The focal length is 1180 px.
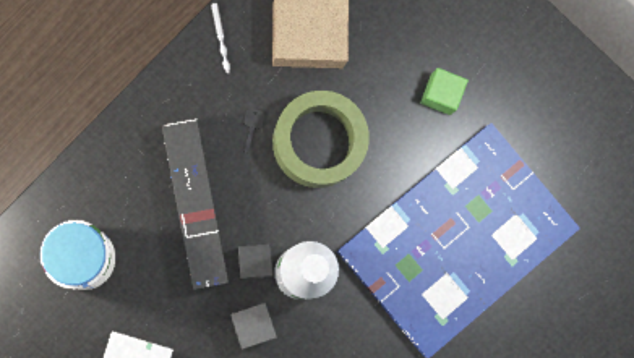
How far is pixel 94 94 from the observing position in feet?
6.871

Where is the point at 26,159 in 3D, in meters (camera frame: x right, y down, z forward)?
(-0.512, -0.034, 2.069)

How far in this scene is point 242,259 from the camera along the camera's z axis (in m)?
1.380

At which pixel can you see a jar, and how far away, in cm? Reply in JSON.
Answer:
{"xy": [78, 255], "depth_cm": 127.7}

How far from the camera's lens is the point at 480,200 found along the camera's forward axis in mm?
1435

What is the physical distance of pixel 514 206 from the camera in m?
1.439

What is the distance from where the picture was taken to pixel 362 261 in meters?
1.412

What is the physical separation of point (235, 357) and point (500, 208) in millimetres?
366

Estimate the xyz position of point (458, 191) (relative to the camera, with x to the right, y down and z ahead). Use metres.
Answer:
(0.170, 0.016, 1.434)

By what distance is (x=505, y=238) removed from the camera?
1433mm

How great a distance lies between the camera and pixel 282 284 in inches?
52.63

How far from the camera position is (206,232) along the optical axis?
137.8cm
